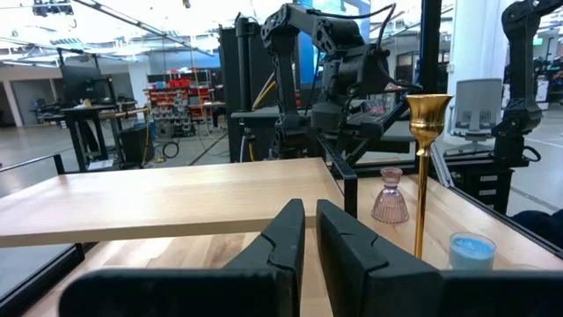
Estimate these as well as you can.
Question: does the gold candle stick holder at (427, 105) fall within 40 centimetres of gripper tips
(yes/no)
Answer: yes

